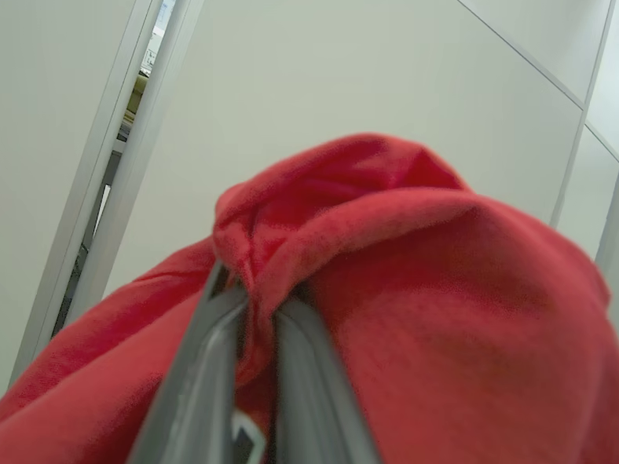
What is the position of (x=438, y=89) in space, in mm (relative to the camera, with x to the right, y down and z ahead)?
(262, -294, 817)

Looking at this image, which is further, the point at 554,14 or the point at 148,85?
the point at 554,14

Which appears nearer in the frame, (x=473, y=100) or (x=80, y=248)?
(x=80, y=248)

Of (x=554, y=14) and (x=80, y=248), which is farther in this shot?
(x=554, y=14)

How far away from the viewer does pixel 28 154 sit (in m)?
0.427

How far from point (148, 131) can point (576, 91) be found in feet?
3.459

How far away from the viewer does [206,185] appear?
56.5 centimetres

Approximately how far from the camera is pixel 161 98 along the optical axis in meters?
0.506

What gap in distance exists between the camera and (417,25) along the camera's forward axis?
29.45 inches

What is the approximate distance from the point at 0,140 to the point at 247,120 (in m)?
0.328

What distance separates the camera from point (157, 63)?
494 mm

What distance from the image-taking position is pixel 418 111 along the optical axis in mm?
794

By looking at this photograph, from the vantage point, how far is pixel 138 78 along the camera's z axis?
0.488 metres

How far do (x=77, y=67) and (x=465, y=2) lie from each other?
73.5 centimetres

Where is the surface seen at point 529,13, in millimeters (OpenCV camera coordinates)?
(501, -501, 917)

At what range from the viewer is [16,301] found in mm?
445

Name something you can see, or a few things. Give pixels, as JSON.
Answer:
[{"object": "small white slip", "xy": [246, 436]}]

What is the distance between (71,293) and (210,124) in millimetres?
307
